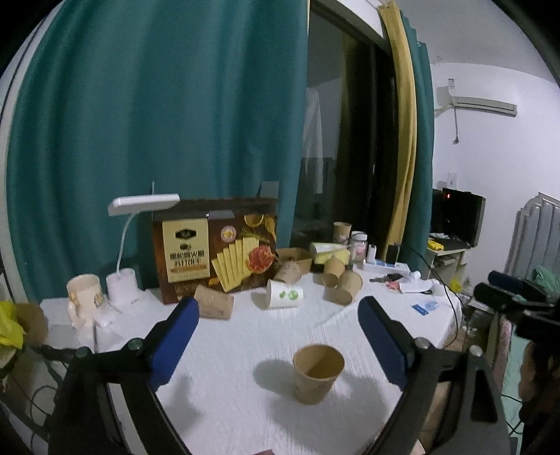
Tell me the distance between the table seen at (x=245, y=403) and the spot at pixel (x=371, y=360).
Answer: around 0.248 meters
Is the spot at pixel (x=207, y=82) less than 0.24 meters from the camera? Answer yes or no.
Answer: no
Report the depth value at the table seen at (x=245, y=403).
Answer: around 0.253 meters
Distance, the spot at pixel (x=450, y=313) to the spot at pixel (x=207, y=82)?
Answer: around 0.958 meters
How far back from the lens is the spot at pixel (x=296, y=142)?
Answer: around 0.612 meters
Tell me which of the spot at pixel (x=371, y=360) and the spot at pixel (x=450, y=313) is more distant from the lens.
Answer: the spot at pixel (x=450, y=313)
Need depth of the spot at pixel (x=390, y=195) from the camera.
Answer: around 1.124 meters
Estimate the distance from the camera to the spot at pixel (x=432, y=302).
Answer: around 0.515 meters
